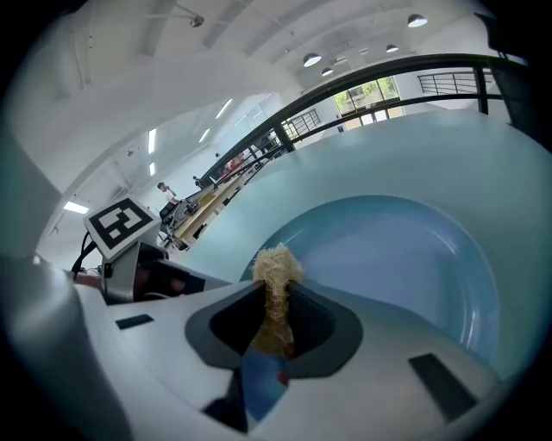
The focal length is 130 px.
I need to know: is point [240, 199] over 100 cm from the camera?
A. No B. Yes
A
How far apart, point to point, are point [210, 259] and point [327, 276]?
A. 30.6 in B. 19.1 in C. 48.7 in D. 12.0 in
D
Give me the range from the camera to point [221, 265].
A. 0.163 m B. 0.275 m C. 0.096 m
B
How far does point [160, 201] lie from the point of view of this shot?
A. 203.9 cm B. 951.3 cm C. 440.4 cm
C
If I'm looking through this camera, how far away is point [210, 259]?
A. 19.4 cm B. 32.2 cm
B
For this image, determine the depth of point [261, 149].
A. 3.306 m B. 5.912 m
A
